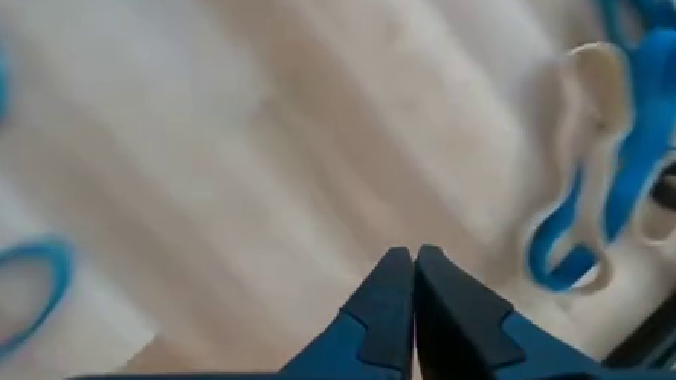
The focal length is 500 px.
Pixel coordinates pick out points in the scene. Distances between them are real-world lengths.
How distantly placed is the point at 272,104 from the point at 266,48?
0.094 feet

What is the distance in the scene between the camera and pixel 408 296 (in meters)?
0.079

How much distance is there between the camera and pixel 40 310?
257mm

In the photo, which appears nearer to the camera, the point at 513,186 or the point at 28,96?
the point at 28,96

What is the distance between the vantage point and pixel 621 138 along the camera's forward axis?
269mm

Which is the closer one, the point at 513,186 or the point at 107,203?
the point at 107,203

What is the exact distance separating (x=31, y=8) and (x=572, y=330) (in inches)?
13.52

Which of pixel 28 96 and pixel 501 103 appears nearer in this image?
pixel 28 96

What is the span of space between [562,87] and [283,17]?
15.7 centimetres

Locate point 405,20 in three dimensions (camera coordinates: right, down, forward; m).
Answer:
(0.036, -0.091, 0.263)

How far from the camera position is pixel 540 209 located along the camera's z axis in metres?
0.286

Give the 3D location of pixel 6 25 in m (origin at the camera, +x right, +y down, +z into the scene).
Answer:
(-0.154, -0.077, 0.239)

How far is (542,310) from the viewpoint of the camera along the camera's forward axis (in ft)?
0.971

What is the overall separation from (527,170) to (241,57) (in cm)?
17.1

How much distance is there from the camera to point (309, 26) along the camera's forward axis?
0.257 m

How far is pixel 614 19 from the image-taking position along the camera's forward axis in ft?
0.885

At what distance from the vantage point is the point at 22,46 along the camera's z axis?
241 mm

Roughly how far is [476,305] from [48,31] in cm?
24.8

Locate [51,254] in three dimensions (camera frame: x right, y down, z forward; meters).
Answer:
(-0.141, 0.032, 0.254)

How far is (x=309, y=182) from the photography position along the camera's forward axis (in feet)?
0.877

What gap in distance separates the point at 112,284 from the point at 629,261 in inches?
11.82
